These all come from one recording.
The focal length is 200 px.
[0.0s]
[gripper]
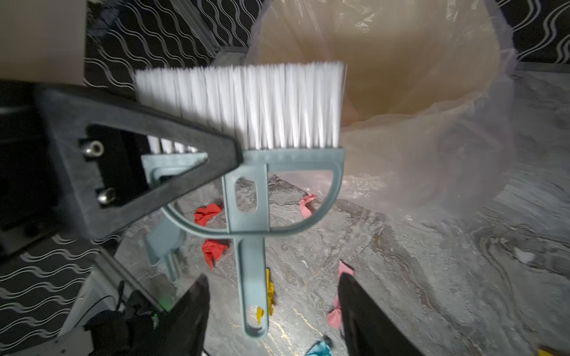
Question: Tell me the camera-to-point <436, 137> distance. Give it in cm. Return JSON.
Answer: {"result_cm": 15.7}

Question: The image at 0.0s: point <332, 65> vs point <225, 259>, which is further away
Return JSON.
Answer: {"result": "point <225, 259>"}

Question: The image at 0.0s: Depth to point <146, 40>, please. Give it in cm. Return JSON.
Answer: {"result_cm": 56.9}

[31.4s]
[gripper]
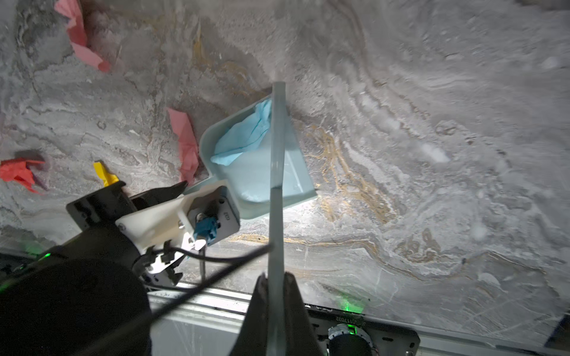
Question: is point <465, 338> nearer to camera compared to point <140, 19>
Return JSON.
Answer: {"result": false}

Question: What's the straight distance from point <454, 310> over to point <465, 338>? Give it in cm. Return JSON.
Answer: {"result_cm": 5.4}

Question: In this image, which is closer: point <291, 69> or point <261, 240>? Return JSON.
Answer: {"result": "point <291, 69>"}

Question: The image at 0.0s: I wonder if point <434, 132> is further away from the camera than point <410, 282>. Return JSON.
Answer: {"result": false}

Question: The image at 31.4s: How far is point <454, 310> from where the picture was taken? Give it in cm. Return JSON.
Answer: {"result_cm": 28.0}

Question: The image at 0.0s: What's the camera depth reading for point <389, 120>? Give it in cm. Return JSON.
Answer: {"result_cm": 16.1}

